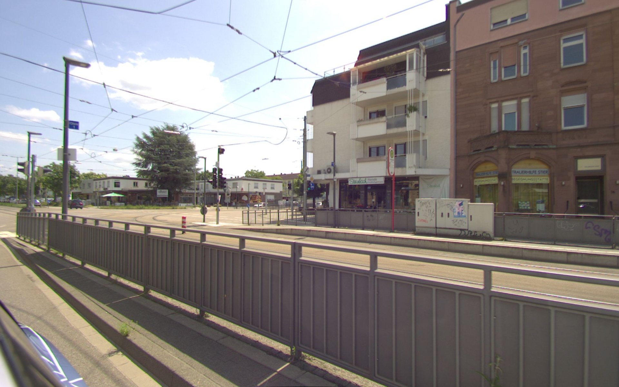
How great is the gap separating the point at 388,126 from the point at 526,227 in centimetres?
1341

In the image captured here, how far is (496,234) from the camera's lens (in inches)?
395

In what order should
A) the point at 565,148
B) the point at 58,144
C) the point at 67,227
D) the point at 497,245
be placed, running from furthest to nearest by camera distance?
the point at 565,148 > the point at 497,245 > the point at 58,144 > the point at 67,227

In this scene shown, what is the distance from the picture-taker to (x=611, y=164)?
16.6m

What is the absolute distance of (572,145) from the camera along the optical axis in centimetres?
1762

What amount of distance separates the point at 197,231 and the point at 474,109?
1866 centimetres

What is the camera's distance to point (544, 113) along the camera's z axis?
18533mm

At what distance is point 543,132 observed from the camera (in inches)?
720

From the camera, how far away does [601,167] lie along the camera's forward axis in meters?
16.9

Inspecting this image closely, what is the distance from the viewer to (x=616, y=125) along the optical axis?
16.5 metres

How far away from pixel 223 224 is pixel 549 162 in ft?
60.2

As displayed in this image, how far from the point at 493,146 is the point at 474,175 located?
246 cm

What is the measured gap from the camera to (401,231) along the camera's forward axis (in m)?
11.4

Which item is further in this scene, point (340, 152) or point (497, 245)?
point (340, 152)

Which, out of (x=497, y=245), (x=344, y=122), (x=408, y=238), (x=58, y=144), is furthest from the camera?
(x=344, y=122)

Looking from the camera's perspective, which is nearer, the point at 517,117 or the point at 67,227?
the point at 67,227

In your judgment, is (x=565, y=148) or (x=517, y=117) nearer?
(x=565, y=148)

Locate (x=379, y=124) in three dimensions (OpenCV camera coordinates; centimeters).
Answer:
(546, -478, 2334)

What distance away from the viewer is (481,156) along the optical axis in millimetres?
20234

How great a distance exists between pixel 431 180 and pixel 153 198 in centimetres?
6334

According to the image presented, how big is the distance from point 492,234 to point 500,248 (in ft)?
1.41

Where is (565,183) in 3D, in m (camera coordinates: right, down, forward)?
(14.40, -0.45, 17.78)

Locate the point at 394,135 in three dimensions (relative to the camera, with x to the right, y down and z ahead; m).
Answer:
(6.82, -4.21, 24.53)
